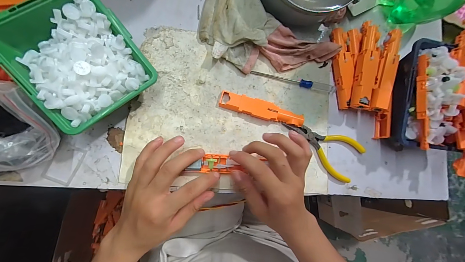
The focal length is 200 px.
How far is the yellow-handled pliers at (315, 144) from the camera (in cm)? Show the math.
Opposite edges: (281, 123), (350, 181)
Physical span across the view ≈ 12.9 cm
Span in the image = √((350 − 281)² + (181 − 123)²) = 90 px
Distance = focal length × physical span / span in the image = 200 × 12.9 / 90 = 28.7 cm
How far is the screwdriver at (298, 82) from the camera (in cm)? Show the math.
Opposite edges: (250, 73), (334, 89)
Physical span across the view ≈ 12.4 cm
Span in the image = √((334 − 250)² + (89 − 73)²) = 86 px
Distance = focal length × physical span / span in the image = 200 × 12.4 / 86 = 28.8 cm
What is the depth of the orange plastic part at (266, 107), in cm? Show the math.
Opposite edges: (219, 97), (304, 121)
Physical span across the view ≈ 12.0 cm
Span in the image = √((304 − 219)² + (121 − 97)²) = 88 px
Distance = focal length × physical span / span in the image = 200 × 12.0 / 88 = 27.3 cm
